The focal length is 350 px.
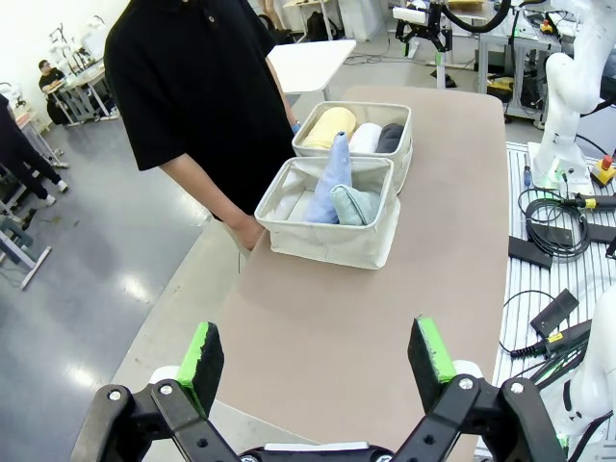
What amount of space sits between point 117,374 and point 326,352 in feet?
5.649

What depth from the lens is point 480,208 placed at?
2.606 ft

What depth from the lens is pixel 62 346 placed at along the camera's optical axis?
1960 mm

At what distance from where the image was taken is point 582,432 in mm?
466

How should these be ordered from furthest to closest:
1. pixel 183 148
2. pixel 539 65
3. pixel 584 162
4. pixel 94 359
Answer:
pixel 539 65, pixel 94 359, pixel 584 162, pixel 183 148

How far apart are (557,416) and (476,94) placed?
1.097 m

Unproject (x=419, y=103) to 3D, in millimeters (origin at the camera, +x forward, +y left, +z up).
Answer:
(1127, -371, 519)

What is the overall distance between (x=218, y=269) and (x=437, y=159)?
5.066 feet

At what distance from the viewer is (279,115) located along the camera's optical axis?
866 millimetres

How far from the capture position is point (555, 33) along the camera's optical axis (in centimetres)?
194.6

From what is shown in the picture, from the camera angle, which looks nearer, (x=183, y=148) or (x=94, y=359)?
(x=183, y=148)

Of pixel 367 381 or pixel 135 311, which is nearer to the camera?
pixel 367 381

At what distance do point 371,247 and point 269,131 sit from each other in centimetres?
40.4

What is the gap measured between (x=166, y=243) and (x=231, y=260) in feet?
1.983

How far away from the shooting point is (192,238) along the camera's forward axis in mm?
2308

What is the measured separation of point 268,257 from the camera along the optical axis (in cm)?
83.7

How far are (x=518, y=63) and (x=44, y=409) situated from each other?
165.51 inches

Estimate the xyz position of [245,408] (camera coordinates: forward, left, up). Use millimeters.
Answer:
(625, 135, -313)

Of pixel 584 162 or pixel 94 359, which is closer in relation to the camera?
pixel 584 162

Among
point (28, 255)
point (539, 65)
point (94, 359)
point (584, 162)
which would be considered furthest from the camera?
point (28, 255)

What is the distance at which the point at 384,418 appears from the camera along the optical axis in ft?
1.855

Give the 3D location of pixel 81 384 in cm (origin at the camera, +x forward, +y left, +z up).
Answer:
(174.7, 148.5, -86.0)

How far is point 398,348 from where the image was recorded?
638 mm
